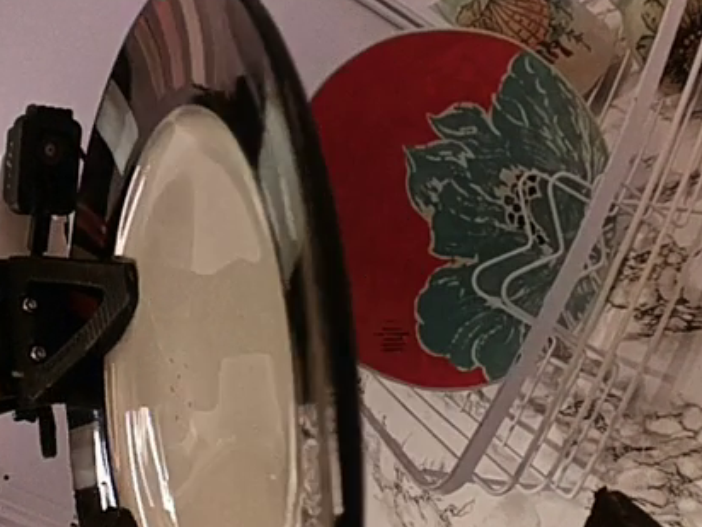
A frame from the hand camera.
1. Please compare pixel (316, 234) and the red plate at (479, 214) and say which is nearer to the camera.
It's pixel (316, 234).
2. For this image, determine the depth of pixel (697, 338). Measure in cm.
It's 28.0 cm away.
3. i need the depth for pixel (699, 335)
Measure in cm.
About 27.9 cm from the camera.
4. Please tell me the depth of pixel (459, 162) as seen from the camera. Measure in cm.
34.6 cm from the camera.
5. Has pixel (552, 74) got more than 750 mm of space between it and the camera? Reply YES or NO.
NO.
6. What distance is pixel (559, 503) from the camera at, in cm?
About 31.2 cm from the camera.
